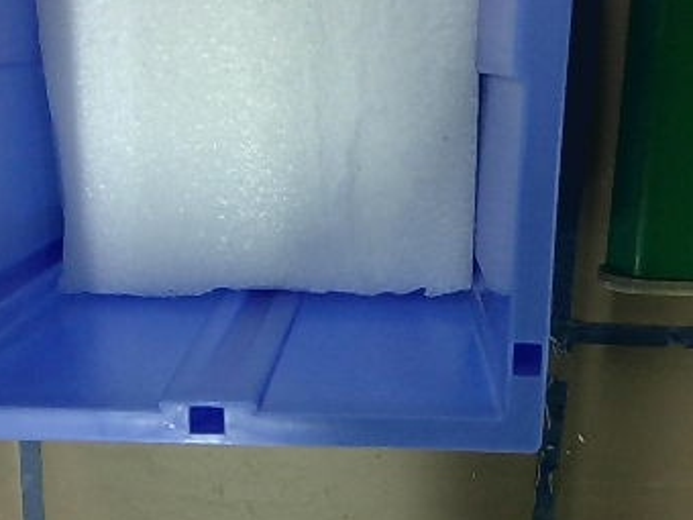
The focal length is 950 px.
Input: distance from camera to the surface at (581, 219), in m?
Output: 0.401 m
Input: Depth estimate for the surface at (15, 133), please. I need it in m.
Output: 0.350 m
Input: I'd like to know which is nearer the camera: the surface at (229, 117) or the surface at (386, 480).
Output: the surface at (229, 117)
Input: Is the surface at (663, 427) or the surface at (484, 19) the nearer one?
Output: the surface at (484, 19)
